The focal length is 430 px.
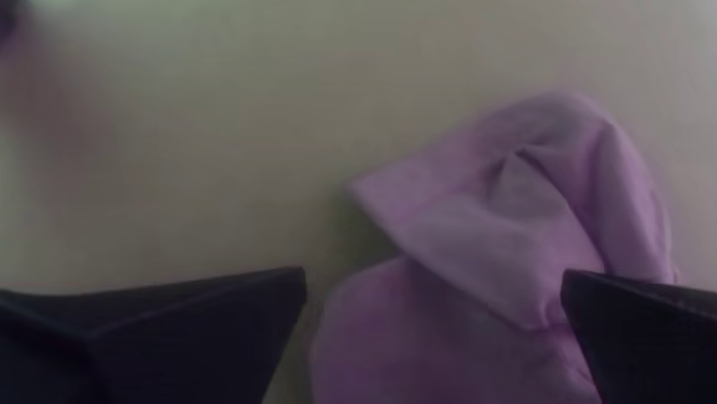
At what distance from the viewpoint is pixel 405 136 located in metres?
0.190

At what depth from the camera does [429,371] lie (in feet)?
0.395

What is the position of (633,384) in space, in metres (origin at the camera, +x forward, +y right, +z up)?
(0.066, 0.052, -0.038)

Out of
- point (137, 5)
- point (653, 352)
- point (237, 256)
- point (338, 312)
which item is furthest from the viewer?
point (137, 5)

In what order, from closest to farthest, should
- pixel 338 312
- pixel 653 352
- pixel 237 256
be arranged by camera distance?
pixel 653 352 → pixel 338 312 → pixel 237 256

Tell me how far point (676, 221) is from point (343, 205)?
173 mm

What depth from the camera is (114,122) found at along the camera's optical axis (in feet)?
0.610

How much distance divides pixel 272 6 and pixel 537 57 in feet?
0.487

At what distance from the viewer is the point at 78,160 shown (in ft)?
0.586

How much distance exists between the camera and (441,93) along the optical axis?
7.81 inches

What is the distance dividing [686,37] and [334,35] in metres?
0.257

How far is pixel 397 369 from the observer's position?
12.2 centimetres

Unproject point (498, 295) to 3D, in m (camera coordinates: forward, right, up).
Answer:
(0.116, 0.039, -0.027)

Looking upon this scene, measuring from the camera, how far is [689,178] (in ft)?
0.624

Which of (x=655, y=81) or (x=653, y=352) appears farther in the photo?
(x=655, y=81)

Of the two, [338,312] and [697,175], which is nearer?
[338,312]

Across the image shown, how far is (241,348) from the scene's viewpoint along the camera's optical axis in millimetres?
83

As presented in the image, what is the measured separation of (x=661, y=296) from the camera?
5.9cm

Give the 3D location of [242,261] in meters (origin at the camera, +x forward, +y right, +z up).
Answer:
(0.169, -0.048, -0.024)

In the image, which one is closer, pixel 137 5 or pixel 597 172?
pixel 597 172

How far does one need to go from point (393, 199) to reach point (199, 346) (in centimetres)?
11.2

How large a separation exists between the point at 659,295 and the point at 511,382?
6.3 centimetres
